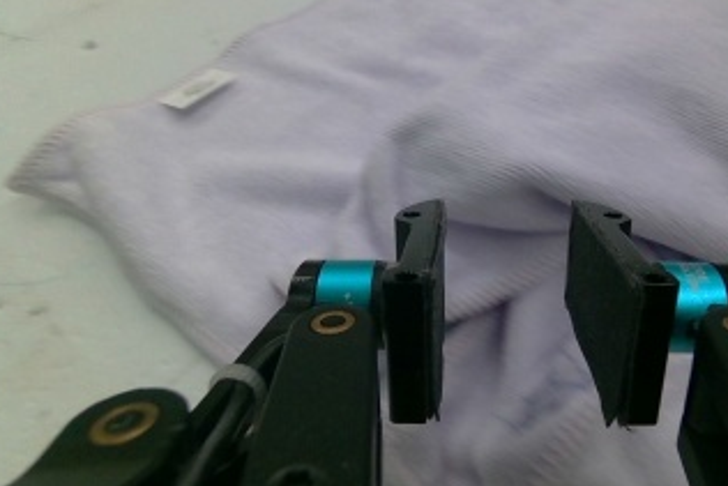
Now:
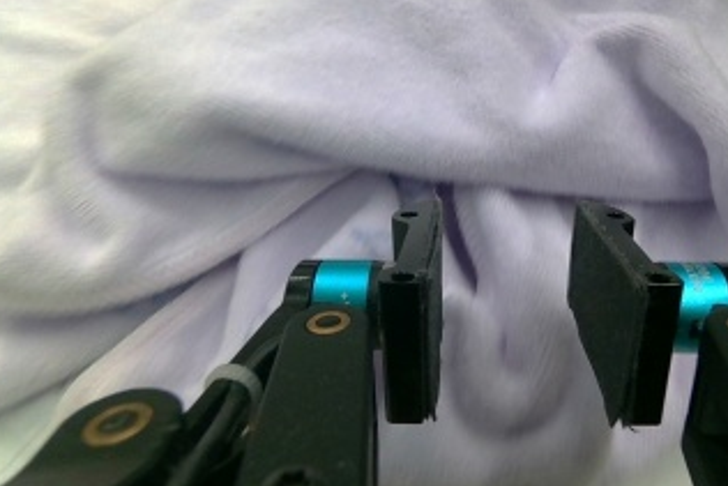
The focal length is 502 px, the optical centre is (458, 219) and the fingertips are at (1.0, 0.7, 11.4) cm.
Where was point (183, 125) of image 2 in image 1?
[492, 183]
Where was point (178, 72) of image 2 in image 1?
[487, 135]
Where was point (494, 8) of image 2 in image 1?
out of view
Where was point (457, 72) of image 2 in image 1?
out of view
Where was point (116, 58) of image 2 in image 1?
[430, 117]
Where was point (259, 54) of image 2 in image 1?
[554, 124]
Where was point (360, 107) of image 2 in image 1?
[645, 184]
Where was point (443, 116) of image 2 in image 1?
[717, 203]
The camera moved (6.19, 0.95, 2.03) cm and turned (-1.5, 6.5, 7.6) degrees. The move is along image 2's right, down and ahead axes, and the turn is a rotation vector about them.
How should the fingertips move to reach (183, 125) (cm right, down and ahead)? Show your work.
Same point in image 1: (492, 183)
Lens distortion: small
Corrected for the turn = (492, 183) rotated by (1.5, -6.5, -7.6) degrees = (429, 169)
Disparity in x = 429 - 183 = 246 px
Pixels from centre = 429 - 458 = -29 px
Depth = (focal length * move right - pixels from centre * move ahead) / disparity = (502 * 6.19 - (-29) * 2.03) / 246 = (3107.38 - (-58.87)) / 246 = 3166.25 / 246 = 12.9 cm
Right of the camera = (x - centre x) * depth / focal length = (183 - 458) * 12.9 / 502 = -7.1 cm
Down from the camera = (y - centre y) * depth / focal length = (125 - 219) * 12.9 / 502 = -2.4 cm
Offset = (right, down, depth) - fingertips = (-7.1, -2.4, 12.9) - (1.0, 0.7, 11.4) = (-8.1, -3.1, 1.5) cm
Would closing now pinch that exact spot? no
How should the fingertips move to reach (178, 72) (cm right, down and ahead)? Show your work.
Same point in image 1: (487, 135)
Lens distortion: small
Corrected for the turn = (487, 135) rotated by (1.5, -6.5, -7.6) degrees = (418, 122)
Disparity in x = 418 - 178 = 240 px
Pixels from centre = 418 - 458 = -40 px
Depth = (focal length * move right - pixels from centre * move ahead) / disparity = (502 * 6.19 - (-40) * 2.03) / 240 = (3107.38 - (-81.2)) / 240 = 3188.58 / 240 = 13.3 cm
Right of the camera = (x - centre x) * depth / focal length = (178 - 458) * 13.3 / 502 = -7.4 cm
Down from the camera = (y - centre y) * depth / focal length = (72 - 219) * 13.3 / 502 = -3.9 cm
Offset = (right, down, depth) - fingertips = (-7.4, -3.9, 13.3) - (1.0, 0.7, 11.4) = (-8.4, -4.6, 1.9) cm
Would closing now pinch that exact spot? no
